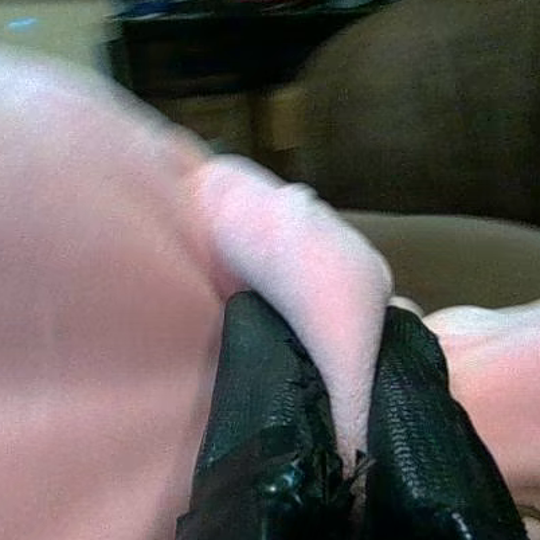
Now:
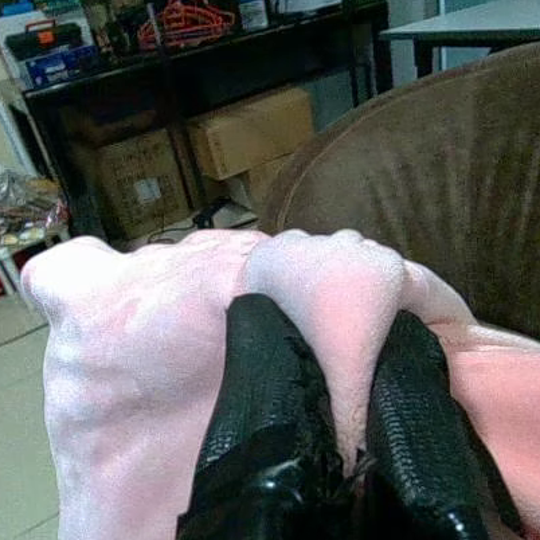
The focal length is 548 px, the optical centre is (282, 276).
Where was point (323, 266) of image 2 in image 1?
moved
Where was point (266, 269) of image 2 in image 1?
moved
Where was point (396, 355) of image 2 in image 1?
on the gripper
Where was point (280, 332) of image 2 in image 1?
on the gripper
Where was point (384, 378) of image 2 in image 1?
on the gripper
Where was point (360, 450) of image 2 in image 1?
on the gripper
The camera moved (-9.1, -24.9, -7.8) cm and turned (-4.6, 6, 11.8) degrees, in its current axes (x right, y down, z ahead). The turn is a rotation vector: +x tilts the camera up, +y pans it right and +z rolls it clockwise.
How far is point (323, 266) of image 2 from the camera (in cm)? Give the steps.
Match in image 1: it moved, so can't triangulate
Depth ~ 8.0 cm
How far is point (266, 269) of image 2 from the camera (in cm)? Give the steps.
Match in image 1: it moved, so can't triangulate
Depth ~ 9.0 cm
